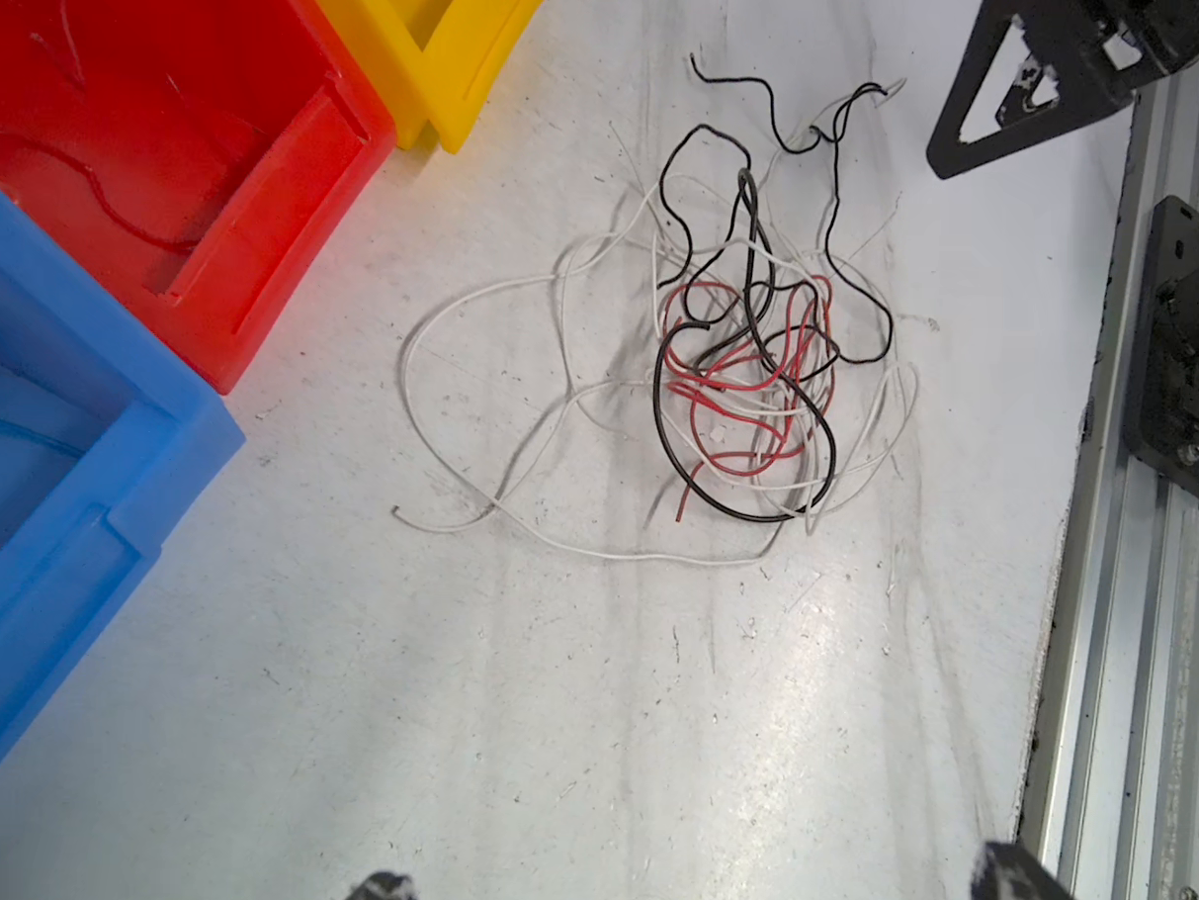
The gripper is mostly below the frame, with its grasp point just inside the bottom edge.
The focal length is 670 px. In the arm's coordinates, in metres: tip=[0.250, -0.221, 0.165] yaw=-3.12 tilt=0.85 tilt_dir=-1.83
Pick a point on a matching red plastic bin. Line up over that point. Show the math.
Matching red plastic bin: at (126, 60)
Spot straight below the gripper: (529, 817)
Error right in the picture ≈ -0.168 m
Error up in the picture ≈ 0.252 m
Picture right, in the arm's axes = (cos(yaw), sin(yaw)) = (cos(-3.12), sin(-3.12)) = (-1.000, -0.022)
Picture up, in the arm's axes = (-sin(yaw), cos(yaw)) = (0.022, -1.000)
Move = error right × picture right + error up × picture up = -0.168 × (-1.000, -0.022) + 0.252 × (0.022, -1.000) = (0.174, -0.248) m
New position = tip + move = (0.250, -0.221) + (0.174, -0.248) = (0.424, -0.469) m
Distance to move = √(0.174² + (-0.248)²) = 0.303 m
Lined up before the move (within 0.02 m)? 0.303 ≥ 0.02, so no
